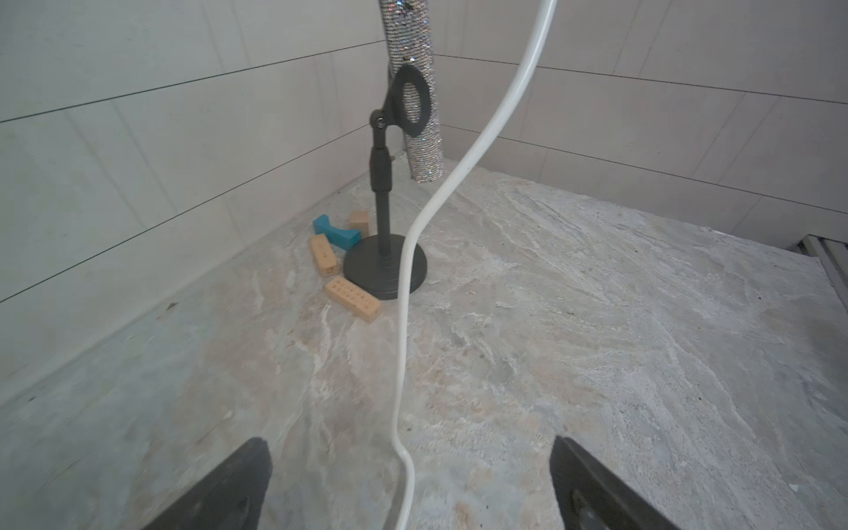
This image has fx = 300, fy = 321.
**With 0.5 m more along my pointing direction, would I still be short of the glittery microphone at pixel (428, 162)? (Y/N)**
N.

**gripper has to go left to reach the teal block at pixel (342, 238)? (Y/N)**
Y.

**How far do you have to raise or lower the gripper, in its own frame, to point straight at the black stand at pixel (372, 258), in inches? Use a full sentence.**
The up/down offset of the black stand at pixel (372, 258) from the tool axis, in the end effector's frame, is 2.8 in down.

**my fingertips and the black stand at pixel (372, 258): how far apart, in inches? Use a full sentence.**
Right now, the black stand at pixel (372, 258) is 12.4 in from the gripper tips.

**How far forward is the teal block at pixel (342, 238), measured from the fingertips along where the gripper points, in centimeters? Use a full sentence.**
The fingertips would draw even with the teal block at pixel (342, 238) after a forward move of 34.0 cm.

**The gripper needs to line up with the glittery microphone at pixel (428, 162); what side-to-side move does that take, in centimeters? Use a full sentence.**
Lining my fingers up with the glittery microphone at pixel (428, 162) takes a sideways move of 1.7 cm right.

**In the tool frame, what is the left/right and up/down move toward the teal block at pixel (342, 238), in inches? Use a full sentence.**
In gripper coordinates, pointing the fingers straight at the teal block at pixel (342, 238) calls for a shift of 3.9 in left and 2.2 in down.

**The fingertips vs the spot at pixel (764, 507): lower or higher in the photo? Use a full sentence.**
In the photo, the fingertips appear higher than the spot at pixel (764, 507).

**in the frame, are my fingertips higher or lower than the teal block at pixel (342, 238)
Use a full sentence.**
In the frame, the fingertips appear lower than the teal block at pixel (342, 238).

